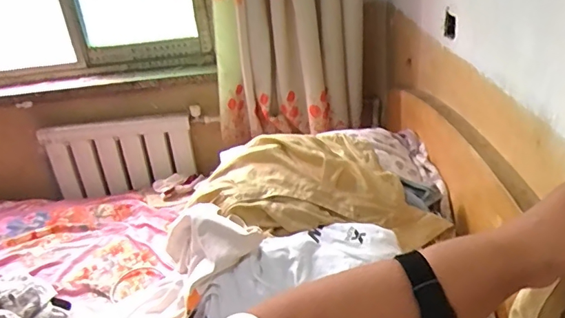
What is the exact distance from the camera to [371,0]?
173.4 cm

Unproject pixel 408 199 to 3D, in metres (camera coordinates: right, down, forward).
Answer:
(0.276, 0.088, 1.056)

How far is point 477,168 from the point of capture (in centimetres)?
100.5

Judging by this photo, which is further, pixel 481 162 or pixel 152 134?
pixel 152 134

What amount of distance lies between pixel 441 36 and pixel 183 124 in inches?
34.56

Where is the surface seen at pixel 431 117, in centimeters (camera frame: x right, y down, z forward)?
(40.3, -11.3, 130.1)

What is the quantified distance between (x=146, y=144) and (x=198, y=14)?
525 mm

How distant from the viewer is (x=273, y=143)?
1098 mm

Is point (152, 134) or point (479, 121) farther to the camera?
point (152, 134)

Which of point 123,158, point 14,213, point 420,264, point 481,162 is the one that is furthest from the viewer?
point 123,158

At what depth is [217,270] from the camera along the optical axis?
0.93m

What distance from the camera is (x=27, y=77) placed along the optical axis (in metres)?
1.36

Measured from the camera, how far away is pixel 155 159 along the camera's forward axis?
1677 millimetres

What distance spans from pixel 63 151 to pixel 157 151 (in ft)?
0.97

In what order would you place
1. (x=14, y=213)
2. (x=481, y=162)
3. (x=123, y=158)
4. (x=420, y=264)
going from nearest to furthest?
(x=420, y=264) → (x=481, y=162) → (x=14, y=213) → (x=123, y=158)

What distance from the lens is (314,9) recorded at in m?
1.62

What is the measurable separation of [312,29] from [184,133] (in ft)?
1.86

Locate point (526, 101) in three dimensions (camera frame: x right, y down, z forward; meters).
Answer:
(0.437, -0.103, 0.862)

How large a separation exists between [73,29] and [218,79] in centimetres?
52.5

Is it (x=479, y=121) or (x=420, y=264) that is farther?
(x=479, y=121)

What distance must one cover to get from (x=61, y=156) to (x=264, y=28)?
79.9 centimetres

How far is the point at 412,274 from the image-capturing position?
0.39 meters

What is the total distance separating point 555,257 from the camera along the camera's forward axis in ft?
1.22
